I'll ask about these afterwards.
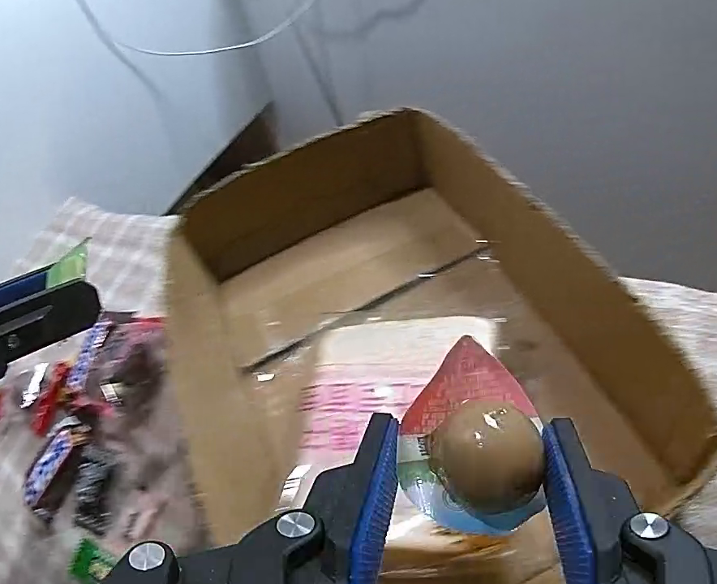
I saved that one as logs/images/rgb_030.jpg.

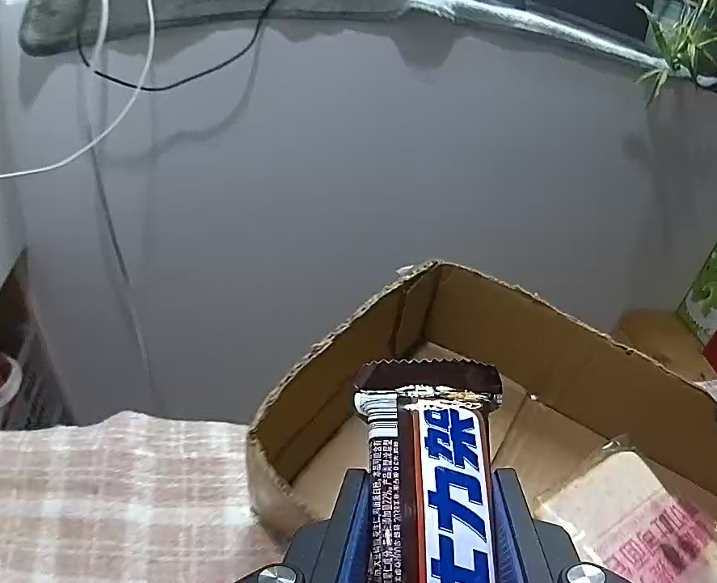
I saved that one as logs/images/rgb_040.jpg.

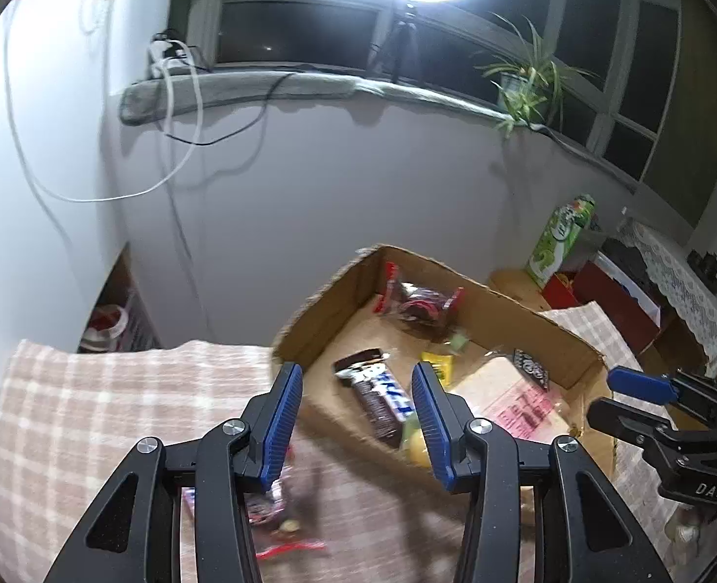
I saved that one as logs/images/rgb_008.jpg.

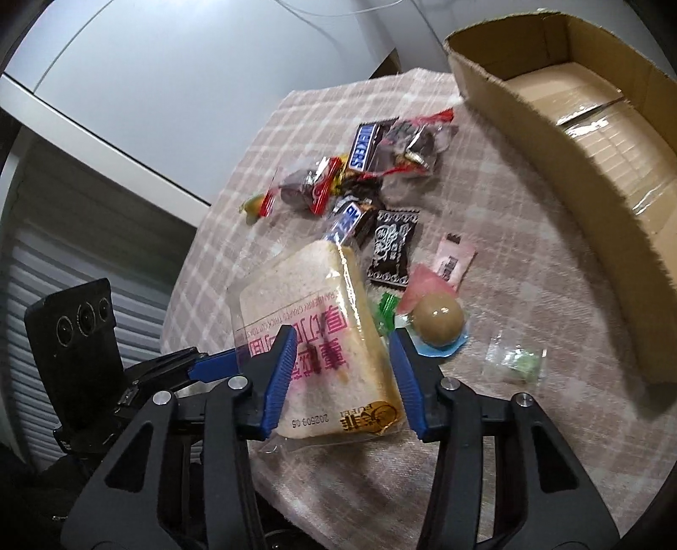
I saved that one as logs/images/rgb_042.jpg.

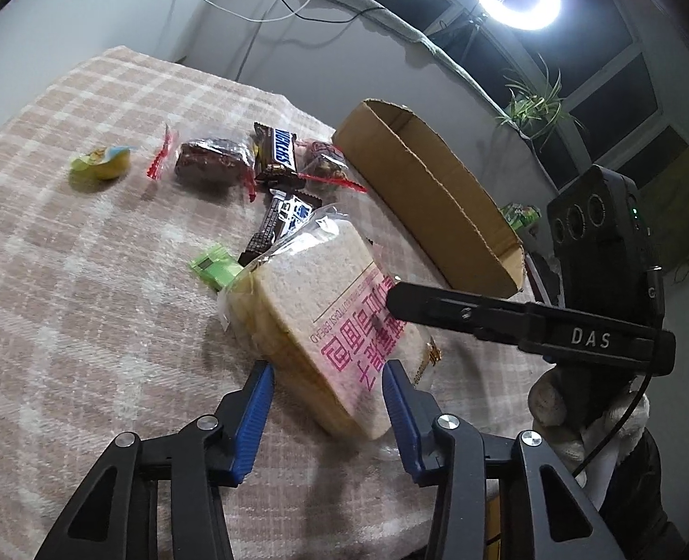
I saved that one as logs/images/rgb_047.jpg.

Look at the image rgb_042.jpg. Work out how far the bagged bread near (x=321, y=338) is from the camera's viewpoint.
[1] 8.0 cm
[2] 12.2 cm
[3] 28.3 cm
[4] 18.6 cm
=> 2
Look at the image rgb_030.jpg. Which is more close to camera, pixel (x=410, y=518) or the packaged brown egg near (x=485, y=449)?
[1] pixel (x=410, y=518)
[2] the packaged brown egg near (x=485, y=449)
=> 2
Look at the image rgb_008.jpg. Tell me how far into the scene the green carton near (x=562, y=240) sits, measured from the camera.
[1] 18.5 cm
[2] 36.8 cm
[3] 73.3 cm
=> 3
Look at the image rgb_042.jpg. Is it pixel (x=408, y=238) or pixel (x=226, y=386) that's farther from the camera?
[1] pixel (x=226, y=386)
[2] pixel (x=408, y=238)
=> 2
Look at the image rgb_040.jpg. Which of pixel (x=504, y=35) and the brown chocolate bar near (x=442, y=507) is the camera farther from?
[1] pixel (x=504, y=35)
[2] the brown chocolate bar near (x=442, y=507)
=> 1
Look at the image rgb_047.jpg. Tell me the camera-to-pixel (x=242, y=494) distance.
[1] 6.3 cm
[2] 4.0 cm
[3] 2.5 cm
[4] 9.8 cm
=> 4
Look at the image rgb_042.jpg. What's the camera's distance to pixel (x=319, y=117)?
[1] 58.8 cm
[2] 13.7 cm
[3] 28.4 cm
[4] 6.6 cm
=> 3
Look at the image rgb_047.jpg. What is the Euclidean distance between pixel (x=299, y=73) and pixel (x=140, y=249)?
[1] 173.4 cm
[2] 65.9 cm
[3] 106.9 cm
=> 2
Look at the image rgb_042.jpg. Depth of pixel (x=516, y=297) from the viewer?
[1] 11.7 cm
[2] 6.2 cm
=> 1
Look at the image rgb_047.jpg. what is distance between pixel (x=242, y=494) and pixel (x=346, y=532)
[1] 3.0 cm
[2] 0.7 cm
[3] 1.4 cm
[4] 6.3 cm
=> 4
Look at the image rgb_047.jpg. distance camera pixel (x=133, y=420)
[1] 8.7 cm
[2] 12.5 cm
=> 1
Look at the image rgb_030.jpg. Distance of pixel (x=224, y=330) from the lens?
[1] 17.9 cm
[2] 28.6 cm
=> 2
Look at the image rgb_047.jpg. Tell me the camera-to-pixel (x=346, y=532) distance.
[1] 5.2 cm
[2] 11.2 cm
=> 2
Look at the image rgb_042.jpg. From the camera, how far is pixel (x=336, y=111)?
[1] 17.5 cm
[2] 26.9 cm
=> 2
